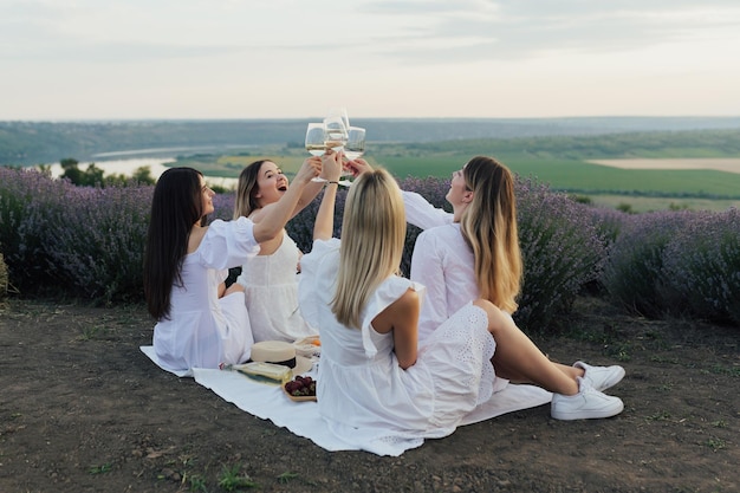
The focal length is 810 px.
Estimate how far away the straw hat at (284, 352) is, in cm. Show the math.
Edge pixels: (252, 345), (313, 365)
Physical span: about 36.6 cm
Apparent span = sqrt((313 - 252)^2 + (365 - 345)^2) = 64 px
Depth = focal length * physical span / apparent span = 810 * 36.6 / 64 = 463.2 cm
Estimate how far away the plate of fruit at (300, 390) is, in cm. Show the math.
Edge pixels: (281, 386), (316, 386)
Physical span: about 17.8 cm
Apparent span = 316 - 281 = 35 px
Depth = focal length * physical span / apparent span = 810 * 17.8 / 35 = 411.9 cm
